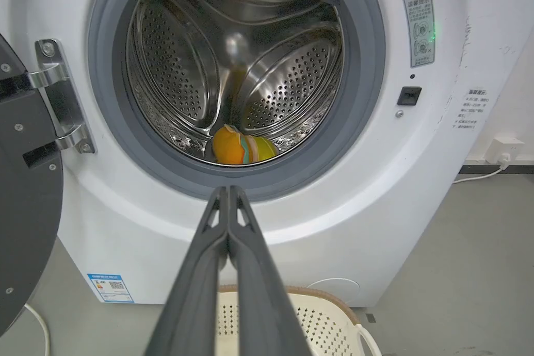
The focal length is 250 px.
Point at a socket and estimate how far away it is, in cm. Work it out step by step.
Pixel: (506, 145)
Endpoints: (496, 164), (510, 137)
Span in pixels = √((510 − 496)² + (164 − 137)²) = 30 px
Physical span ≈ 10.5 cm
Distance from the camera = focal length × physical span ÷ span in pixels = 250 × 10.5 ÷ 30 = 87.5 cm
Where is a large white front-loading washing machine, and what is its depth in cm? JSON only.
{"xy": [361, 80], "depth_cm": 29.2}
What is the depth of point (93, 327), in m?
0.565
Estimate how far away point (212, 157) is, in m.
0.465
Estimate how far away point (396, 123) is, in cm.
32.2
